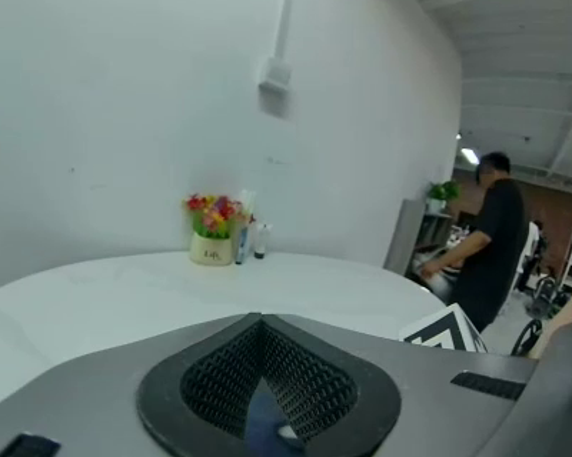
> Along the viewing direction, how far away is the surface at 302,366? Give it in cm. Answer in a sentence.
It's 7.6 centimeters away.
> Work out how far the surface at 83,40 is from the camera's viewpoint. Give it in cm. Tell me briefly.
Close to 27.4 centimeters.
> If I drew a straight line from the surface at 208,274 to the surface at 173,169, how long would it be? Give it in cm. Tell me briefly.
Close to 30.6 centimeters.
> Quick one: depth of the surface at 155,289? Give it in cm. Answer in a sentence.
It's about 41.5 centimeters away.
